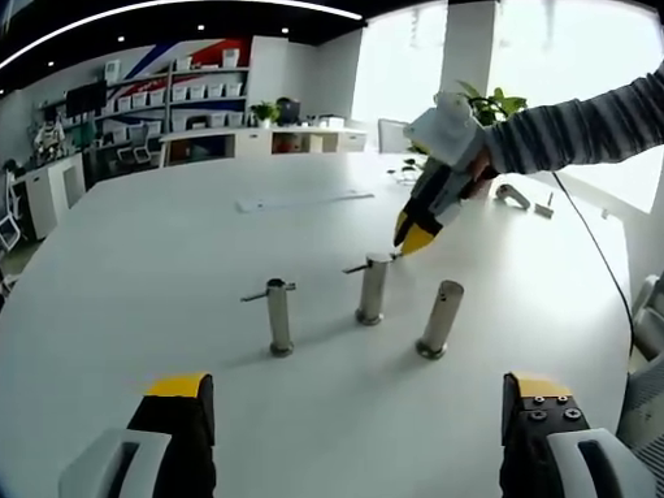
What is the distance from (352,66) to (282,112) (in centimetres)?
166.3

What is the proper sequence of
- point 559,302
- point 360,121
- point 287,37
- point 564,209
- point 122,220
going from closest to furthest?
point 559,302 → point 122,220 → point 564,209 → point 360,121 → point 287,37

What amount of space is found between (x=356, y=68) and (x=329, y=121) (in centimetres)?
123.1

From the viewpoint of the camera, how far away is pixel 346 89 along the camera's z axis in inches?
163.90

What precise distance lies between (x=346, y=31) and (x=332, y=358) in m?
5.46

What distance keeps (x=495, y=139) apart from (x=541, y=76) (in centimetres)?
261.7

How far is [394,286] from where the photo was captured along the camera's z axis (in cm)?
29.5

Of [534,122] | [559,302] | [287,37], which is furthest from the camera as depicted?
[287,37]

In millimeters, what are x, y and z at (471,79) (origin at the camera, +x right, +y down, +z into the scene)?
(1356, -1722, 2131)

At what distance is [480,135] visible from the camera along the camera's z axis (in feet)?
0.83

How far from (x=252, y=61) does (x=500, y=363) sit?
568.5cm

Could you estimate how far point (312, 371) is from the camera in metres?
0.19

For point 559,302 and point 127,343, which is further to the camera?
point 559,302

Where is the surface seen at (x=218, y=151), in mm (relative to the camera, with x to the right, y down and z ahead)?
(-1991, -1700, 4325)

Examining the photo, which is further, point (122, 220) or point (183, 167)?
point (183, 167)

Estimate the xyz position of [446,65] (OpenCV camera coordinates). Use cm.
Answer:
(119.2, -200.7, 231.6)

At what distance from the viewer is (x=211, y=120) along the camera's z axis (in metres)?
4.15

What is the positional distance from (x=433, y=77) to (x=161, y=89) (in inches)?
171.57

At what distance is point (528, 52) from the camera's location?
1599mm

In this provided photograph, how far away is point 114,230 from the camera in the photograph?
0.38 m

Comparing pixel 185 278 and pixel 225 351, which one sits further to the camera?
pixel 185 278

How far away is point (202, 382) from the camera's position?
0.294 feet

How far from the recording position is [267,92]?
457.9 cm
